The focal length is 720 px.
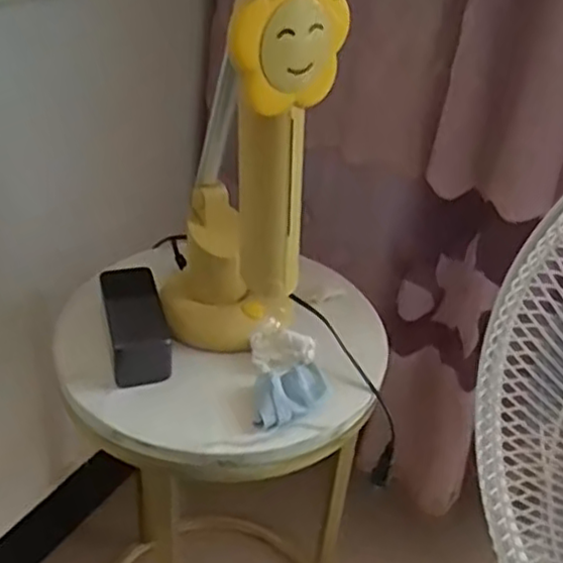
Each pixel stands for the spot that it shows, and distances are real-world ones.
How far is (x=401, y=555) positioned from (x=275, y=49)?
0.792m

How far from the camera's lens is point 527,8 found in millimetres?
790

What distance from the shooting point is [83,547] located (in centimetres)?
106.6

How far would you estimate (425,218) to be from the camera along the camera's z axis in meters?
0.943

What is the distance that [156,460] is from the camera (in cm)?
62.0

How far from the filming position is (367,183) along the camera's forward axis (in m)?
0.942

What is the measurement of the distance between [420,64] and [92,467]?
0.738 meters

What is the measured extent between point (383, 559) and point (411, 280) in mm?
414

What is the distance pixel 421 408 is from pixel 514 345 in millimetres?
590

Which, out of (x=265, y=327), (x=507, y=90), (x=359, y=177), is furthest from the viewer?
(x=359, y=177)

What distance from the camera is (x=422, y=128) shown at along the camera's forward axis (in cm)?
91.2

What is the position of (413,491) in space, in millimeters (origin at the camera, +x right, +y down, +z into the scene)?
(190, 303, 1044)

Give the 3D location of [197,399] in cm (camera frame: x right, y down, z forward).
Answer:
(-7.7, 10.8, 66.4)

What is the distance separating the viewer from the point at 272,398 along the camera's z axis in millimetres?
644

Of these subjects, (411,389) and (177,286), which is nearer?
(177,286)

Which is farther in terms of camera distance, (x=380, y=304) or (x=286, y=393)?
(x=380, y=304)

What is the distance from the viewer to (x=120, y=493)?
3.644 feet

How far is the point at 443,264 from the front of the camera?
0.978 m

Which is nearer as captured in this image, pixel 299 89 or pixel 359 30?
pixel 299 89

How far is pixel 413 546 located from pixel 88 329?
64.9 cm

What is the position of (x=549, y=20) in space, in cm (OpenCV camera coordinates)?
(29.6, -28.8, 78.3)

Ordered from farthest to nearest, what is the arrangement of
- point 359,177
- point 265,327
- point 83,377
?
point 359,177, point 265,327, point 83,377

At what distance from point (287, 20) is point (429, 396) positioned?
658 mm
